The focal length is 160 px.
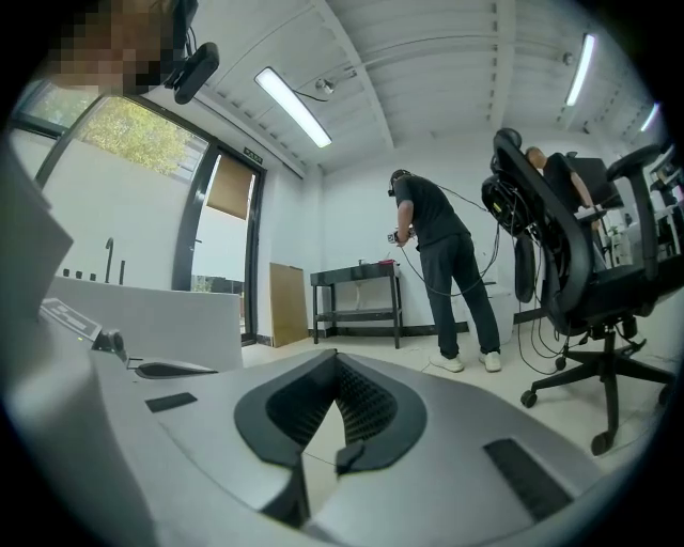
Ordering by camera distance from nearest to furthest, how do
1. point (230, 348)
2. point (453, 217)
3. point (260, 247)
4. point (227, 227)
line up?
point (230, 348), point (453, 217), point (227, 227), point (260, 247)

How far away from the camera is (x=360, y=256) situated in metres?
2.149

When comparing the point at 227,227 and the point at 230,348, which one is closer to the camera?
the point at 230,348

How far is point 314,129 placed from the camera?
1.541m

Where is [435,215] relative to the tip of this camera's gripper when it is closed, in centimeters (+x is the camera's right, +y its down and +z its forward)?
(58.2, -38.2, 76.5)

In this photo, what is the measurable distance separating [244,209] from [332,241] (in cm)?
133.8

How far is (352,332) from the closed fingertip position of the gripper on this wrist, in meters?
2.158

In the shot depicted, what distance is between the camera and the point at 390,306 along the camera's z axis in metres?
1.871

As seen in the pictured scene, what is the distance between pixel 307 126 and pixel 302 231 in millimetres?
1449

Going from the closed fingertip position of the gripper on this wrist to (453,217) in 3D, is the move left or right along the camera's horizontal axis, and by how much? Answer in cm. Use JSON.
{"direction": "right", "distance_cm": 70.5}

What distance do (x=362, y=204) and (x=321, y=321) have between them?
1679 mm

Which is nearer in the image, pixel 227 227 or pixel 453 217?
pixel 453 217

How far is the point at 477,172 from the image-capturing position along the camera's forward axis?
1513 mm

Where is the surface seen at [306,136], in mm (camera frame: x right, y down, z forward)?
(-514, -1960, 1941)

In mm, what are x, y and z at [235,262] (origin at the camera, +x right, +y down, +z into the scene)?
(-1298, -85, 1773)

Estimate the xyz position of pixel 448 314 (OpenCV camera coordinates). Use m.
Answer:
(0.626, 0.266, 0.819)

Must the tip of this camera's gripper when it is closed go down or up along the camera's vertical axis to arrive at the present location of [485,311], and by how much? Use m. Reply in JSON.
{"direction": "down", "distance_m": 0.203}

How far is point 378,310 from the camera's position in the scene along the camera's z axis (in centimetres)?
172.1

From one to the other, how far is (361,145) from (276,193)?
5.018ft

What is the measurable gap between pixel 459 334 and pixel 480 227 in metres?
1.250

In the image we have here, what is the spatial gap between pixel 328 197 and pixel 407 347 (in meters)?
2.401

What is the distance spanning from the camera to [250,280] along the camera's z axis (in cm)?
191.2

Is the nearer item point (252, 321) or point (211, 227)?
point (211, 227)

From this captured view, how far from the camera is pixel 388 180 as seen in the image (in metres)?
2.071

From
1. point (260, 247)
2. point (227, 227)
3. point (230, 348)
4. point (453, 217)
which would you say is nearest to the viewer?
point (230, 348)

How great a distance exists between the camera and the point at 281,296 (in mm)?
1900

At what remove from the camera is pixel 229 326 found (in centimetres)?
59.2
